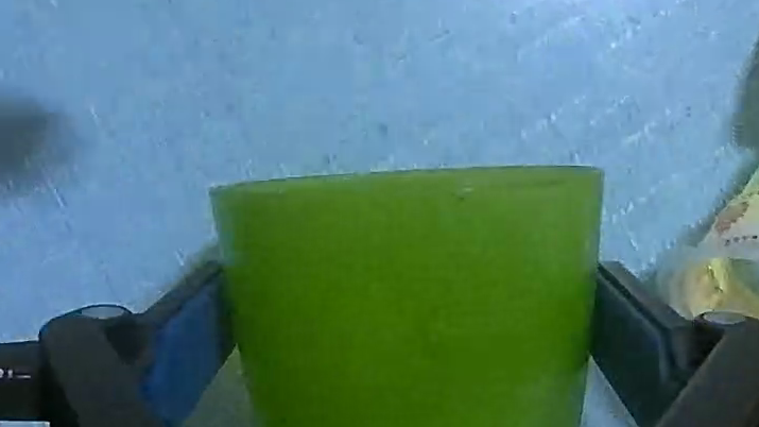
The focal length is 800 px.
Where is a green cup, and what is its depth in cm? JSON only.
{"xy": [412, 319], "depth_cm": 10.7}
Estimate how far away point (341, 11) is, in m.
0.195
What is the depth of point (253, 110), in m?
0.186
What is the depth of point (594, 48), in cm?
20.2
